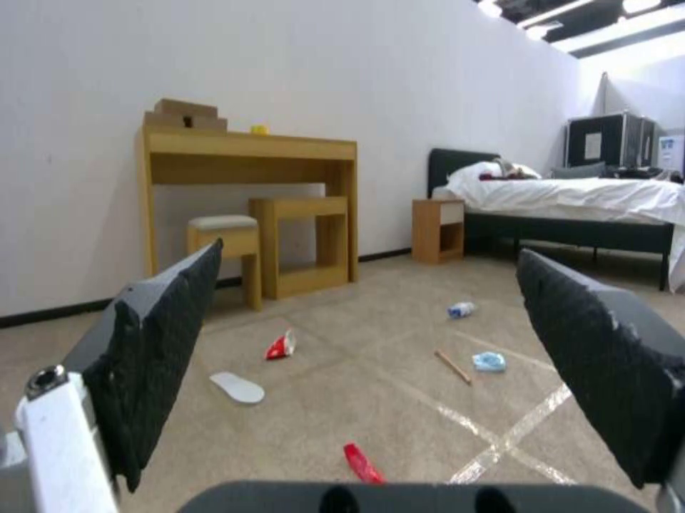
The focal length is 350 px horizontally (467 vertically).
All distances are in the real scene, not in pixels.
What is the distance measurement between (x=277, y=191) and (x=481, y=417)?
1935 millimetres

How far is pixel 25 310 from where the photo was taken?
179.1 centimetres

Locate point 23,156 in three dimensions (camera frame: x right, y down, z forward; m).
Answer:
(-1.609, -0.367, 1.751)

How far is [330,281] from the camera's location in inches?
95.20

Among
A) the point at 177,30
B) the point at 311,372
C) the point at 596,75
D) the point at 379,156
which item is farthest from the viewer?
the point at 596,75

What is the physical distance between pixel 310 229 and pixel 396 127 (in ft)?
3.877

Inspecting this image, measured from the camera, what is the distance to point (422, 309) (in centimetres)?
198.1

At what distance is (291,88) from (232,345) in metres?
1.646

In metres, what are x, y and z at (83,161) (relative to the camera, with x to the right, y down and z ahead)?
(-1.417, -0.379, 1.899)

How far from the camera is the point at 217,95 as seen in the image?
2.310 metres

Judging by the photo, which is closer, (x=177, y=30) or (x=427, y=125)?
(x=177, y=30)

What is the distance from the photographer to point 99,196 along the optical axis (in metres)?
1.952

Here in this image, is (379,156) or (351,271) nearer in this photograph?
(351,271)

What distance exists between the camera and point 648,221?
226.0 cm

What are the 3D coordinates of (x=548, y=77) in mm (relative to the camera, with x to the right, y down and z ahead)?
(2973, -1909, 5014)

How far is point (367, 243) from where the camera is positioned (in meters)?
3.148

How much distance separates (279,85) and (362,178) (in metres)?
0.926

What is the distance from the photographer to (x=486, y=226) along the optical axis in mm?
3139

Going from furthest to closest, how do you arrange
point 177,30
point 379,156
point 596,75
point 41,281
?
point 596,75
point 379,156
point 177,30
point 41,281

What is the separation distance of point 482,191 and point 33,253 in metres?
3.214

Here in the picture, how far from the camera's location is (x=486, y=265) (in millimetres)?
2949

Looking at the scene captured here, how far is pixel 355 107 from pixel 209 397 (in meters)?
2.308
